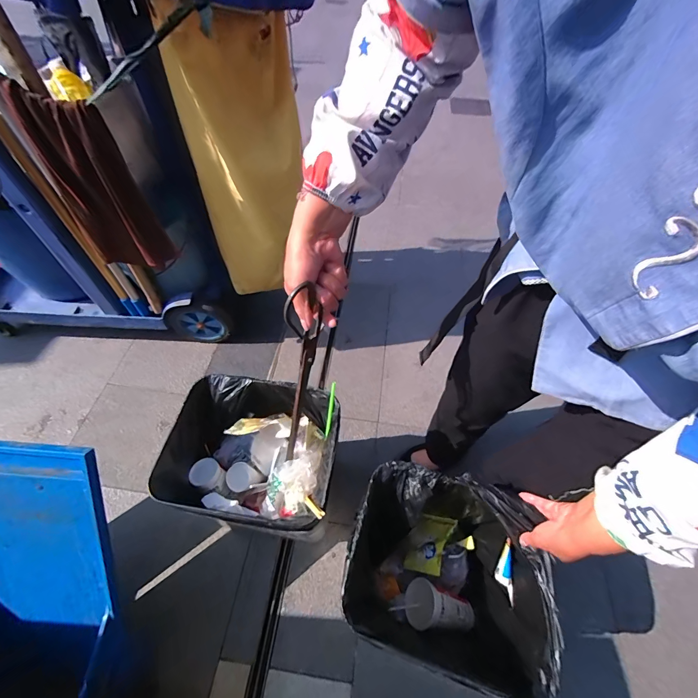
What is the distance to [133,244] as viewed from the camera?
0.89 metres

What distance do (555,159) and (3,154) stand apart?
1.07 meters

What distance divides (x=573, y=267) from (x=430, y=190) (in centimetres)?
141.8

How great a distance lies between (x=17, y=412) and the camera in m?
1.06

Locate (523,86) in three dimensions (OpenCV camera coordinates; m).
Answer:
(0.105, -0.158, 0.202)

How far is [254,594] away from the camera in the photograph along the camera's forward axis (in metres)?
0.80

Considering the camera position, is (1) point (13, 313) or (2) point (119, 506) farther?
(1) point (13, 313)

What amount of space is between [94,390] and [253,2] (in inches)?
45.08

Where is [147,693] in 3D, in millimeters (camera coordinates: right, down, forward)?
(-402, 687, 669)

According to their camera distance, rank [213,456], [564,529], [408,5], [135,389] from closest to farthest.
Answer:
[408,5]
[564,529]
[213,456]
[135,389]

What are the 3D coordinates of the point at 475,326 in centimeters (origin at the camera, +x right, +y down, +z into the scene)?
(21.9, -3.8, 57.9)

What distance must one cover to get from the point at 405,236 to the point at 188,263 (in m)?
0.95

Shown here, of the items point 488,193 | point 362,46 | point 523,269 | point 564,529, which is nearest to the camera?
point 362,46

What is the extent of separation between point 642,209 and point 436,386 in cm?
99.9

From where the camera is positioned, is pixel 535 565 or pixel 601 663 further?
pixel 601 663

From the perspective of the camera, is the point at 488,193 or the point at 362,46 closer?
the point at 362,46

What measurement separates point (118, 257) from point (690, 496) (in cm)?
114.0

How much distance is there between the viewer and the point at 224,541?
85.4cm

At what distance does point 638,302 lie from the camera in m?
0.19

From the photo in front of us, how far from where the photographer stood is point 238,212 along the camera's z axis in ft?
2.65

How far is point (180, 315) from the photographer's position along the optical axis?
1.11 meters

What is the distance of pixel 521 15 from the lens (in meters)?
0.18

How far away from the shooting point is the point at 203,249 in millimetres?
1078
